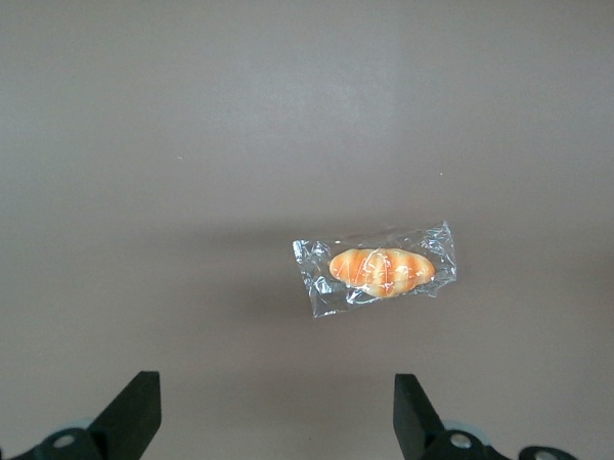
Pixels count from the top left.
pixel column 161, row 274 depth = 53 cm
pixel column 161, row 274 to pixel column 333, row 141 straight line = 29 cm
estimated 3D distance, pixel column 171, row 143 to pixel column 208, row 290 = 20 cm
pixel column 208, row 290 depth from viewpoint = 53 cm
pixel column 333, row 141 camera depth = 50 cm
distance from camera to pixel column 207, row 36 = 48 cm
measured depth of pixel column 215, row 259 = 53 cm
pixel column 171, row 143 distance from viewpoint = 50 cm
